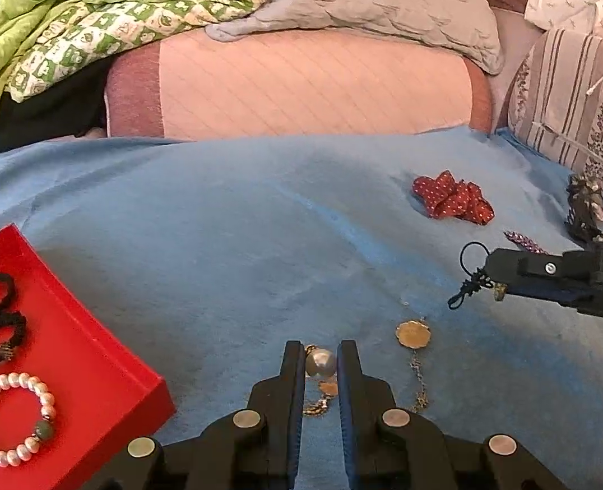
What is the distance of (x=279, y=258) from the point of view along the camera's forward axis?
29.4cm

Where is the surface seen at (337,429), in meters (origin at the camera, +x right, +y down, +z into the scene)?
(0.019, 0.104, 0.174)

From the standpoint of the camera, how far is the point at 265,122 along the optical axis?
555 mm

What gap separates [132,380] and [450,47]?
813mm

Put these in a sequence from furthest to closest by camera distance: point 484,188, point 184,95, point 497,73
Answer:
point 497,73 > point 184,95 > point 484,188

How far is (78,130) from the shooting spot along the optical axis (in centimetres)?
49.4

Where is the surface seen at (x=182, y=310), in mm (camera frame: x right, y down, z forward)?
(-87, 47, 237)

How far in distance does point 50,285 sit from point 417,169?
0.47 m

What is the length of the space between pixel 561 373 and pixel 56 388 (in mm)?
367

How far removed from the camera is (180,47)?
473 millimetres

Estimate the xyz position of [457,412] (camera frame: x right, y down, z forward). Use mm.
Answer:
(98, 106, 183)

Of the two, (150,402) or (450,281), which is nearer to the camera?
(150,402)

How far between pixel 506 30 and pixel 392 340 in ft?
2.88

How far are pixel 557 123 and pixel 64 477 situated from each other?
886 millimetres

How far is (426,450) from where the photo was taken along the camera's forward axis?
0.204 ft

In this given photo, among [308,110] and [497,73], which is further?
[497,73]

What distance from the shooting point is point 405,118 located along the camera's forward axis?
0.63 m

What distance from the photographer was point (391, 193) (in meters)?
0.41

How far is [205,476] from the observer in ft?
0.19

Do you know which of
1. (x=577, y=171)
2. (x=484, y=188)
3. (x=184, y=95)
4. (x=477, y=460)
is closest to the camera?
(x=477, y=460)

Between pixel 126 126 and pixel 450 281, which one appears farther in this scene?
pixel 126 126

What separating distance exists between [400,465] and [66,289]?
0.725 feet

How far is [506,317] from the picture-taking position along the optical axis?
9.96 inches
